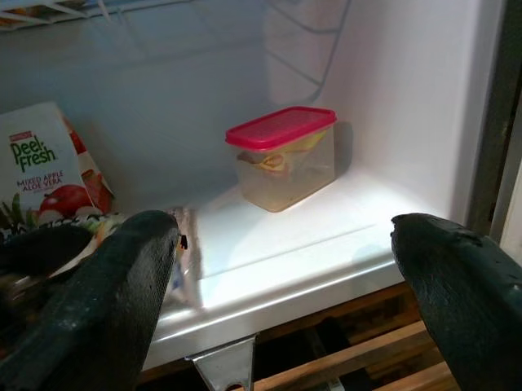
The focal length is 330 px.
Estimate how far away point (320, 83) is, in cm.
36.6
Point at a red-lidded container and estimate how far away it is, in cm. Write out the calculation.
Location: (283, 148)
Edges: (238, 174), (333, 142)
Apparent size = √((333 - 238)² + (174 - 142)²) = 100 px
Real size ≈ 9.9 cm
Distance = focal length · real size / apparent size = 330 · 9.9 / 100 = 32.7 cm
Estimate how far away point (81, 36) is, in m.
0.307
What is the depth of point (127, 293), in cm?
6.5
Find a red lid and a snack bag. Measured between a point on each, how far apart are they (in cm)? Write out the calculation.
Red lid: at (276, 129), depth ≈ 30.2 cm
Snack bag: at (53, 181), depth ≈ 28.6 cm
Difference across the image ≈ 20.0 cm
Depth difference = 30.2 - 28.6 = 1.6 cm
Distance = √(difference across the image² + depth difference²) = √(20.0² + 1.6²) = 20.1 cm
